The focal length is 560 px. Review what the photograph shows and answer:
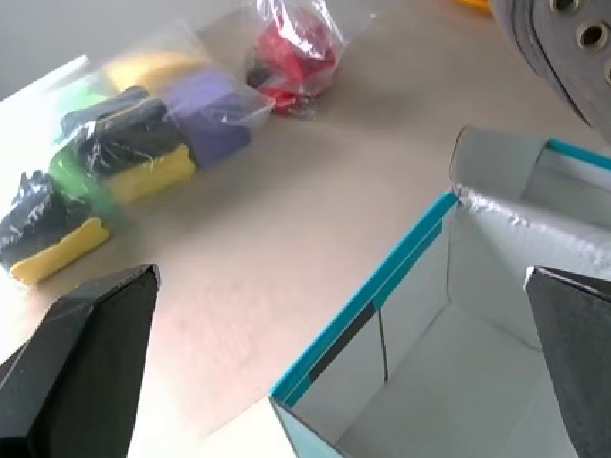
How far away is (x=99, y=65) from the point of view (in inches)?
18.39

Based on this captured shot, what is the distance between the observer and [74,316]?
3.00 inches

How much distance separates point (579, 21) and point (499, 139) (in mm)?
124

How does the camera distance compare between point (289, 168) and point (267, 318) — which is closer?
point (267, 318)

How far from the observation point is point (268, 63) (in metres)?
0.453

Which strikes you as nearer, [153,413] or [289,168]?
[153,413]

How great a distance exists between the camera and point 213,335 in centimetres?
33.9

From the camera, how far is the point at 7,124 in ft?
1.374

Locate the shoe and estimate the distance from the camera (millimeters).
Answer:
[610, 46], 142 millimeters

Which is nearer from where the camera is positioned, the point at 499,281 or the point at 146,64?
the point at 499,281

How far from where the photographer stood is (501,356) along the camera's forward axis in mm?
297

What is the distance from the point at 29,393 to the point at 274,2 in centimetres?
40.7

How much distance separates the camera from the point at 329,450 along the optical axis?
20.0 centimetres

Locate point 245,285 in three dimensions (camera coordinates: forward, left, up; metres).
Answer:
(0.361, 0.038, -0.037)

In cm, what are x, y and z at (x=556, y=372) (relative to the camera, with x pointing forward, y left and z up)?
(9.5, -4.3, -2.5)

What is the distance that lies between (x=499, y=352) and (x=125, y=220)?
27.4 centimetres

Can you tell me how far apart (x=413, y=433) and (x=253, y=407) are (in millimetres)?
86

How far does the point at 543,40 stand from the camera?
0.152 metres
